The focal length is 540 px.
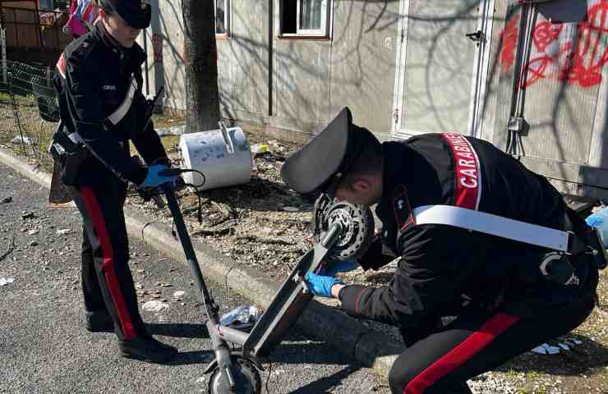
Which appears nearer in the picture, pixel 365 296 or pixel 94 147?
pixel 365 296

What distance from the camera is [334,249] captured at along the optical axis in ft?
7.33

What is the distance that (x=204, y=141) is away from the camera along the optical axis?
5559 mm

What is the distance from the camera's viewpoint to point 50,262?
15.6 feet

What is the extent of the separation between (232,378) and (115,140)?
4.80 feet

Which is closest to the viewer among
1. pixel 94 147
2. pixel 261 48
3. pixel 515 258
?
pixel 515 258

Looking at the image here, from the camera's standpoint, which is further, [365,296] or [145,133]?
[145,133]

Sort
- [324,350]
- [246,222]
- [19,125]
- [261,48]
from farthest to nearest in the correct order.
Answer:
1. [261,48]
2. [19,125]
3. [246,222]
4. [324,350]

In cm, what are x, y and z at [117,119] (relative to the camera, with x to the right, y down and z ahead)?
(-109, -46, 319)

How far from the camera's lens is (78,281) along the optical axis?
4.39 metres

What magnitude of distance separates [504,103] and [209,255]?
3902 mm

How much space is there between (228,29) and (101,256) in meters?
7.98

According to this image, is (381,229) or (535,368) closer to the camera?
(381,229)

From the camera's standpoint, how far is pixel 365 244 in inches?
85.0

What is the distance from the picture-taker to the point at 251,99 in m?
10.2

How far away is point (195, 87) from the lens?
659 cm

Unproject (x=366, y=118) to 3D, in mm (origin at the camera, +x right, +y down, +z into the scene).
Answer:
(943, -1192, 8273)

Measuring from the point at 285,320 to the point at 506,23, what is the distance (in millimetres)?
5022

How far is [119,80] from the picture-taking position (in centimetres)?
315

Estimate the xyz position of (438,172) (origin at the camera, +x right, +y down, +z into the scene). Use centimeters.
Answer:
(47, -9, 192)

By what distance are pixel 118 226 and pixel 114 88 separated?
812 mm

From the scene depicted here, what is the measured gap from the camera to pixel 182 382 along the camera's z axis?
3137mm

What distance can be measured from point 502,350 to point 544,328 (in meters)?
0.18
